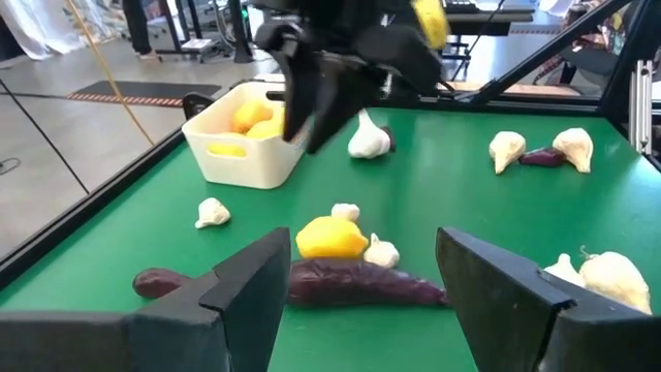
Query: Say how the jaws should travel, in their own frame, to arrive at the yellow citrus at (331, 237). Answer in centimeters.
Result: 1.3 to the left, 10.3 down, 20.2 forward
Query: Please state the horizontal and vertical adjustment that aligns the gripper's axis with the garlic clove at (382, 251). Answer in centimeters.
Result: 3.9 to the right, 11.7 down
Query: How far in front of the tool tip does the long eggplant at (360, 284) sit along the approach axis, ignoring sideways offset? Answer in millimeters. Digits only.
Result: 157
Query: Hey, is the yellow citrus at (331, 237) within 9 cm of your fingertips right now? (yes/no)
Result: No.
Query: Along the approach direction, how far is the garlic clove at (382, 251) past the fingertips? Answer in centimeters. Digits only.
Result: 19.8
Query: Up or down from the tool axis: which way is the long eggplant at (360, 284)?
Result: down
